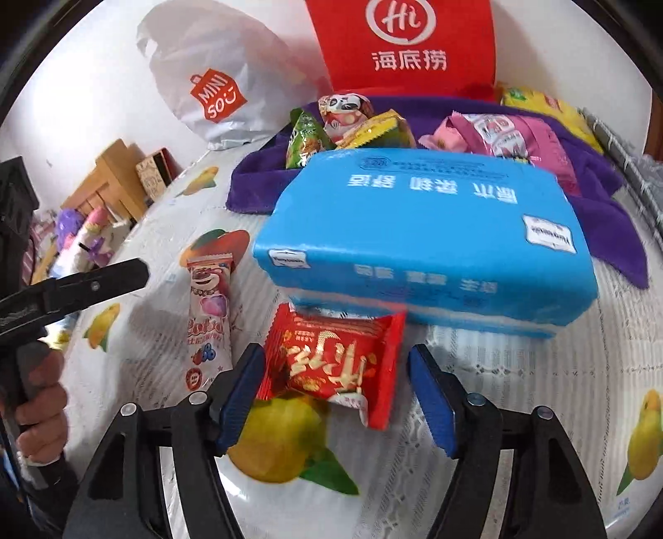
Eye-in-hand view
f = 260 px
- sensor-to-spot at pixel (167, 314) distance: 0.177 m
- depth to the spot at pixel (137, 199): 0.632 m
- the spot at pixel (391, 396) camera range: 0.100 m
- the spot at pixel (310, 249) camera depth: 0.101 m
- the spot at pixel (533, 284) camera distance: 0.073 m
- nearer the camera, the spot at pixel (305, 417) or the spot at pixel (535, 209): the spot at pixel (535, 209)
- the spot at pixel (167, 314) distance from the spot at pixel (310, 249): 0.156 m
